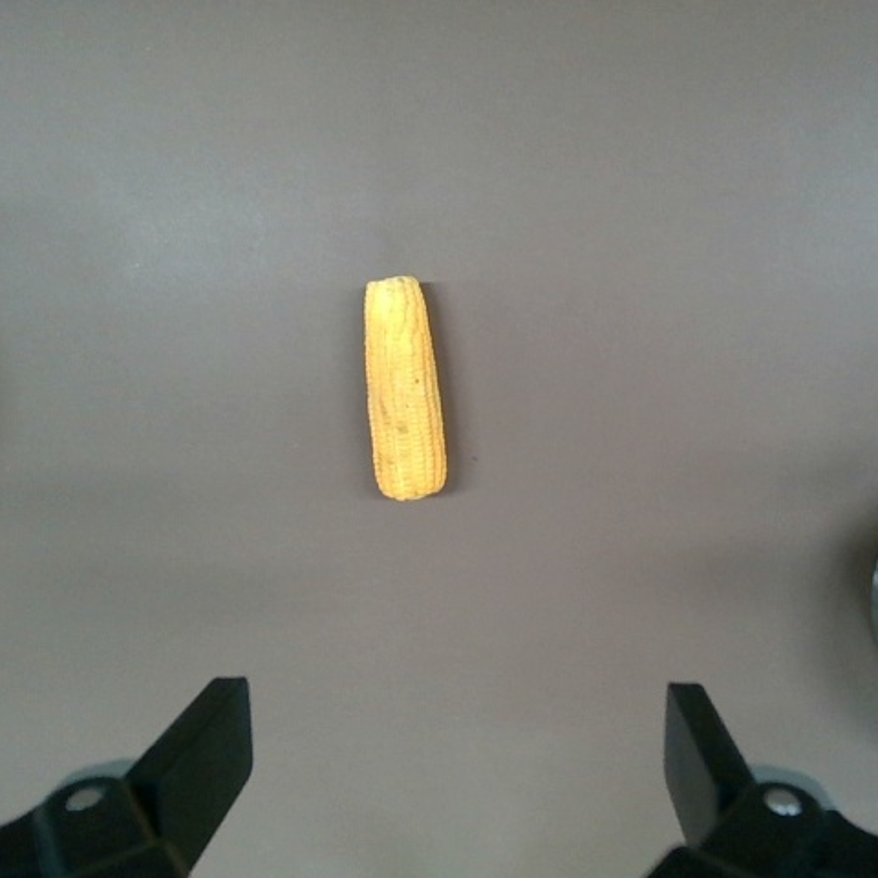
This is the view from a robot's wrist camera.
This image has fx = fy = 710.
[request] The corn at (399, 346) — how long is it? Tell me briefly.
[reply] Around 14.8 centimeters, longest side.
[request] Width of the corn at (399, 346) please. Answer in a sentence.
[reply] It measures about 4.7 centimeters.
[request] what is distance of the corn at (399, 346) to the camera
Tell me briefly.
[reply] About 46.9 centimeters.
